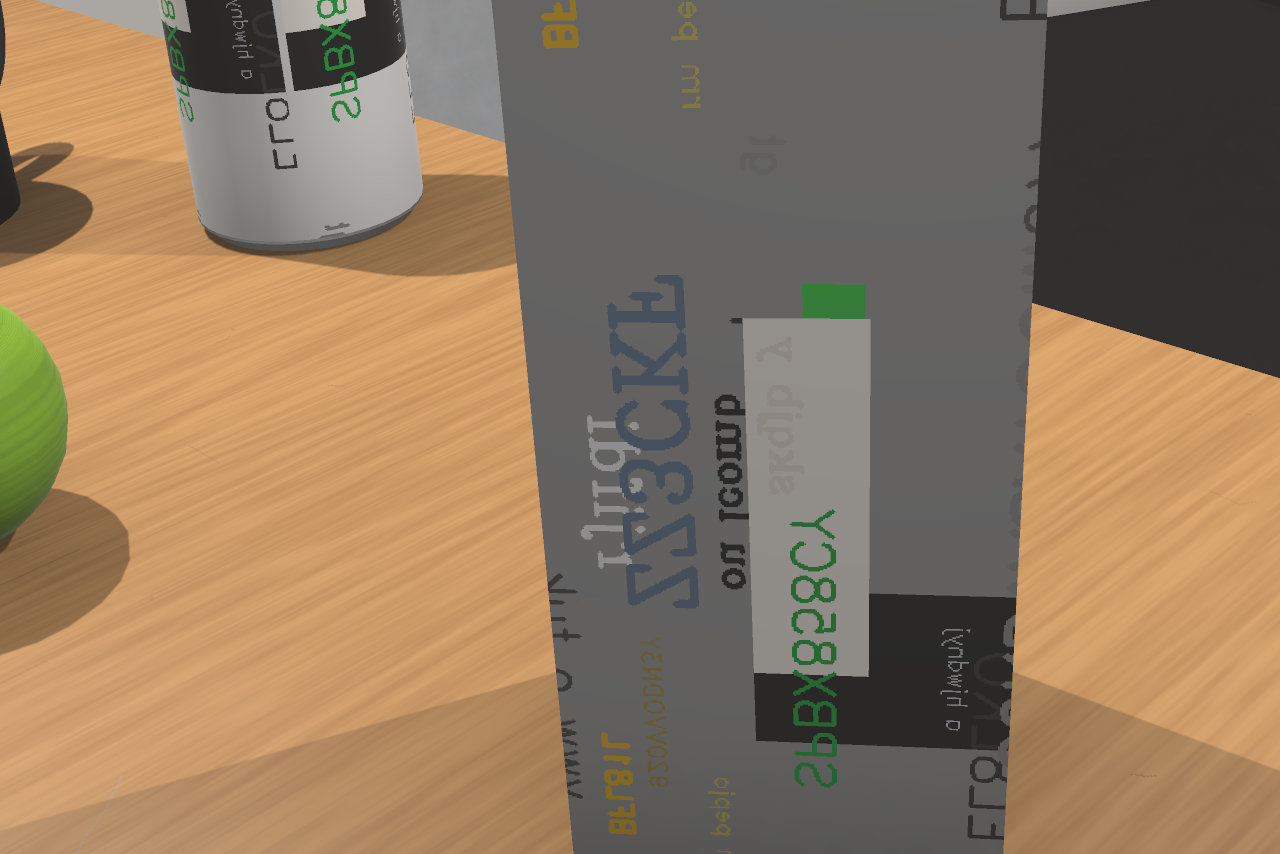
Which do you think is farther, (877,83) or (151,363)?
(151,363)

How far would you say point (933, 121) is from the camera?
230mm

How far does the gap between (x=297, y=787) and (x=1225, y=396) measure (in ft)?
0.820

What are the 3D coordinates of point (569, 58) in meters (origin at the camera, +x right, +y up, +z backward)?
(-0.009, 0.048, -0.233)

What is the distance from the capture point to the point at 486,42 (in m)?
2.702

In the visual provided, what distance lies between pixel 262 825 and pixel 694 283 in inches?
5.57

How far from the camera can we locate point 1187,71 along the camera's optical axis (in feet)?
10.220

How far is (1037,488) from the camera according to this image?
41.1 centimetres

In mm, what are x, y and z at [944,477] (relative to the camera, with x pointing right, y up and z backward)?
(43, -7, -255)

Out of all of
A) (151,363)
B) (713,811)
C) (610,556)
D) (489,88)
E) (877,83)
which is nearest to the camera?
(877,83)

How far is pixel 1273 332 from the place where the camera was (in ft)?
7.210

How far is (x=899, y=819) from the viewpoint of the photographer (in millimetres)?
286

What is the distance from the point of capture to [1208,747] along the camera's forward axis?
1.072 ft

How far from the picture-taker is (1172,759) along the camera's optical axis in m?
0.324

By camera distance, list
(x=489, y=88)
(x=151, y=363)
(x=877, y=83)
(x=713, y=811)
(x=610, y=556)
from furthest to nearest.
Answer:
(x=489, y=88), (x=151, y=363), (x=713, y=811), (x=610, y=556), (x=877, y=83)

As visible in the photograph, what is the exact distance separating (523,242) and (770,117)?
1.52 inches

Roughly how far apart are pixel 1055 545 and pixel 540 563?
0.113 metres

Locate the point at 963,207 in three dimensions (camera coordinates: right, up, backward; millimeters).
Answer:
(43, 29, -235)

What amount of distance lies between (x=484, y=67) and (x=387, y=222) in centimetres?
220.3

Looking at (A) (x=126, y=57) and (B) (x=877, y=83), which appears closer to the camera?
(B) (x=877, y=83)

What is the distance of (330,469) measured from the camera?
1.437 feet

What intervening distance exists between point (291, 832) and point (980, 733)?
0.414ft

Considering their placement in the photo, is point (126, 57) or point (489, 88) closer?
point (126, 57)
